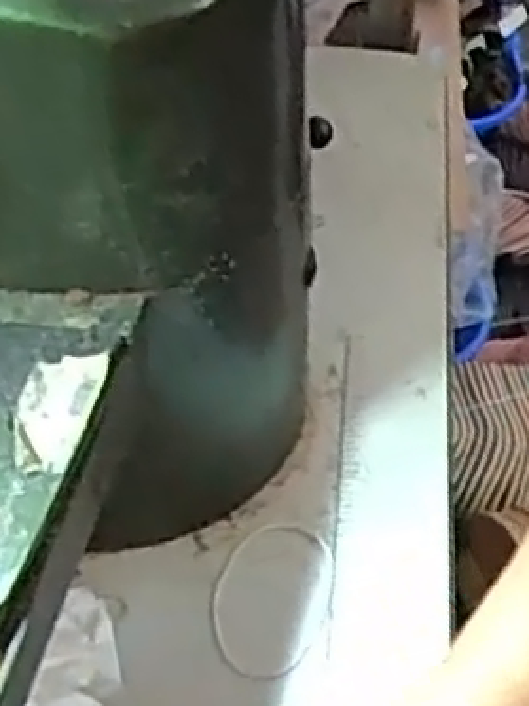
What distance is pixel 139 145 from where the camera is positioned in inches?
17.62

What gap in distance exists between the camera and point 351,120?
0.850 m

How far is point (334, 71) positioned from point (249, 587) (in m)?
0.427

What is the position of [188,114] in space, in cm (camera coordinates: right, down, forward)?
(-3.0, -9.5, 46.2)

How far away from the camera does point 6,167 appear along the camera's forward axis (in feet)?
1.479

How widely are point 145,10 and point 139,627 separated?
12.34 inches

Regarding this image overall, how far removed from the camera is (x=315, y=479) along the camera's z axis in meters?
0.658

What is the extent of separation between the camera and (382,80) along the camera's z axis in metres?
0.895

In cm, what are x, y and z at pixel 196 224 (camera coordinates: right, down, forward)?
(-2.8, -5.3, 48.3)

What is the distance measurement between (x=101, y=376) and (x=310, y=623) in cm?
20.5

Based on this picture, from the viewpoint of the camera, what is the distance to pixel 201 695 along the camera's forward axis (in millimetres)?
566

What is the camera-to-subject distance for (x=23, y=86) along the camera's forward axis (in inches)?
16.74

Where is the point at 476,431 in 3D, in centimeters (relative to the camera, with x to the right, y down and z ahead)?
(24.4, 9.0, 129.5)

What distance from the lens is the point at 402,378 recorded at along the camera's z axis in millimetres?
703

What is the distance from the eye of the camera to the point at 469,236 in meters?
1.488
